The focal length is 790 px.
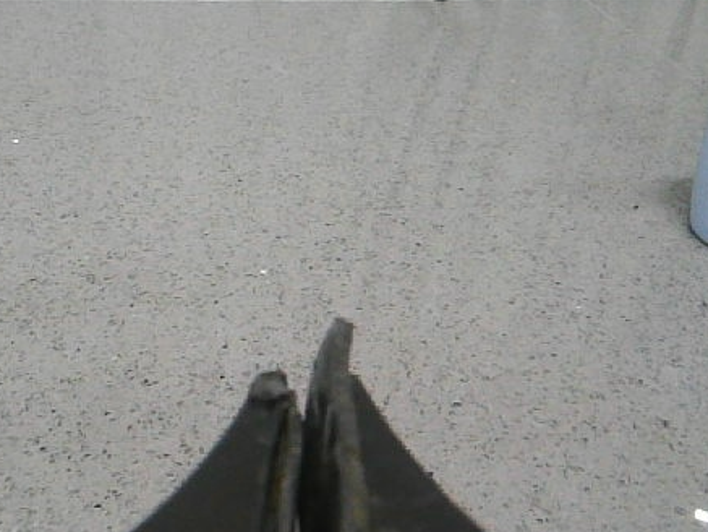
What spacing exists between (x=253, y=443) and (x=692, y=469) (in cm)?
29.2

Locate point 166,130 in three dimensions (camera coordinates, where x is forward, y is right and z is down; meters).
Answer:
(0.546, -0.131, -0.094)

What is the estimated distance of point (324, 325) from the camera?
1.285 ft

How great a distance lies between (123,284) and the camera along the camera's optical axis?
40.5 cm

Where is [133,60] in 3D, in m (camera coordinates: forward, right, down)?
(0.639, -0.180, -0.167)

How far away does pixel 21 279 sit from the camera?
40.2 centimetres

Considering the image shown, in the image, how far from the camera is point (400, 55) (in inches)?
27.18

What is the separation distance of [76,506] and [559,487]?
18.8cm

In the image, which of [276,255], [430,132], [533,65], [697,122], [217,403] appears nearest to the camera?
[217,403]

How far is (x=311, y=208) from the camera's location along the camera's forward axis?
1.572ft

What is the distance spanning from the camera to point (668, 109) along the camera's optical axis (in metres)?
0.635

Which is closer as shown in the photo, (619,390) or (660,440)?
(660,440)

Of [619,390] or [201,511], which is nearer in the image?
[201,511]

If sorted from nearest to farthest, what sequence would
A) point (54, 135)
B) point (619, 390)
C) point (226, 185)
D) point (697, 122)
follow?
point (619, 390) → point (226, 185) → point (54, 135) → point (697, 122)

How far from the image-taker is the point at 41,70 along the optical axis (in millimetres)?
609

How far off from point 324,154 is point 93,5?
13.57 inches

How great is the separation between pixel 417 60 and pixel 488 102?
93 mm

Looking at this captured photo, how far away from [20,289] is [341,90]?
1.031 ft

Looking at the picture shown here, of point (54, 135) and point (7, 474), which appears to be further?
point (54, 135)

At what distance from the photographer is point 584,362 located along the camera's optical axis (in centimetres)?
38.6

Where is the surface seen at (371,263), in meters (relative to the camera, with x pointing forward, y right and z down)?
(0.438, 0.010, -0.001)

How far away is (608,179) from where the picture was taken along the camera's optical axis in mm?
536

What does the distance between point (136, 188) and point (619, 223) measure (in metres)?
0.295
